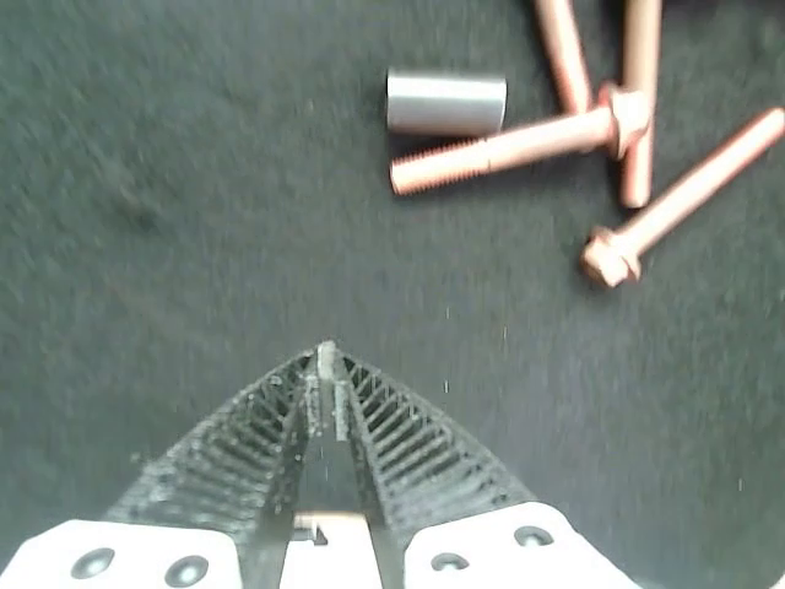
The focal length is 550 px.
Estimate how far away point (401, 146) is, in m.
0.170
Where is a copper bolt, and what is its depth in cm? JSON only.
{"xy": [617, 122], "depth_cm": 15.4}
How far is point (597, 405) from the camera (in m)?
0.191
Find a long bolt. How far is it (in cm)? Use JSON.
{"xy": [552, 25], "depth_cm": 15.6}
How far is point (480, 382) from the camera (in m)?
0.188
